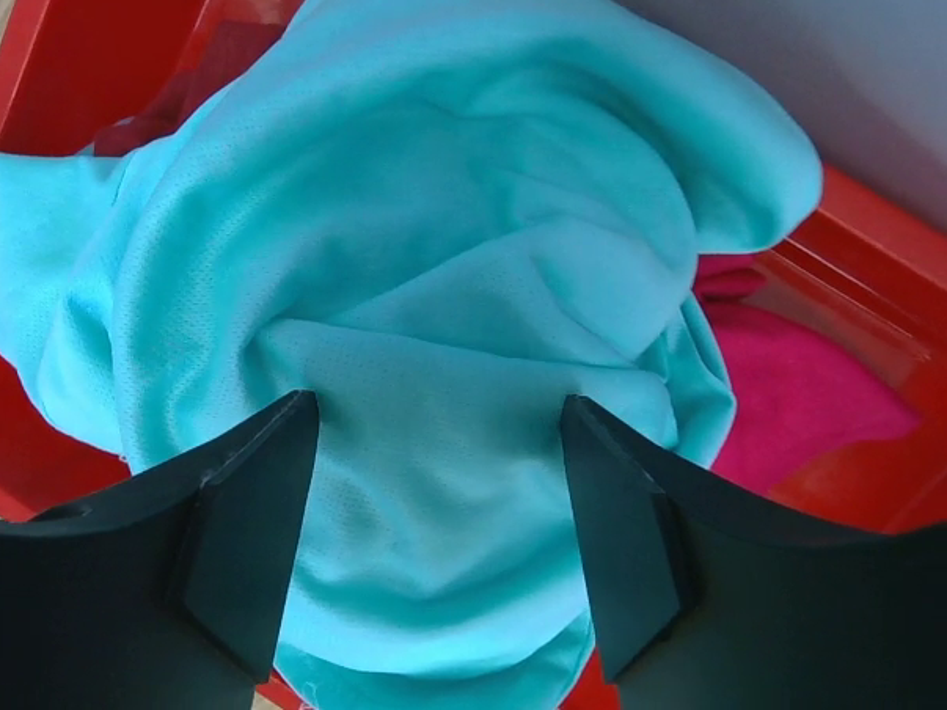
<question>How far apart are the fingertips and the cloth at [438, 219]?
A. 0.025 meters
B. 0.014 meters
C. 0.045 meters</question>
<answer>C</answer>
